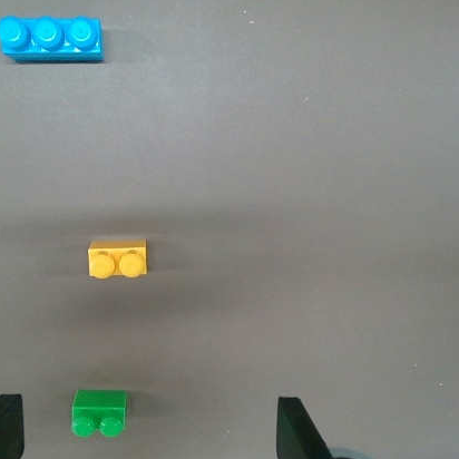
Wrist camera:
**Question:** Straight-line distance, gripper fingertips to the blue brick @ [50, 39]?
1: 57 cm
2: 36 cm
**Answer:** 2: 36 cm

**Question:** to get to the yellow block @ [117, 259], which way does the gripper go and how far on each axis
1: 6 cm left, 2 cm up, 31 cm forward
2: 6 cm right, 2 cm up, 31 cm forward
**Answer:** 1: 6 cm left, 2 cm up, 31 cm forward

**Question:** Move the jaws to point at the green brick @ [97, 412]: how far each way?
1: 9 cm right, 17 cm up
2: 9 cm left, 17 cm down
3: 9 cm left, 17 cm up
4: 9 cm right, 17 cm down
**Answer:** 2: 9 cm left, 17 cm down

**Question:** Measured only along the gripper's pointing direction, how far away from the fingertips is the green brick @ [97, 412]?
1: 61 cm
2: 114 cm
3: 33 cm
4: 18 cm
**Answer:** 3: 33 cm

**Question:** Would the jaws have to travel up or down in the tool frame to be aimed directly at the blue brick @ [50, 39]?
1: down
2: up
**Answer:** 2: up

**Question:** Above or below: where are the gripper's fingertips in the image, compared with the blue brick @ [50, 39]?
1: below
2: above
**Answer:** 1: below

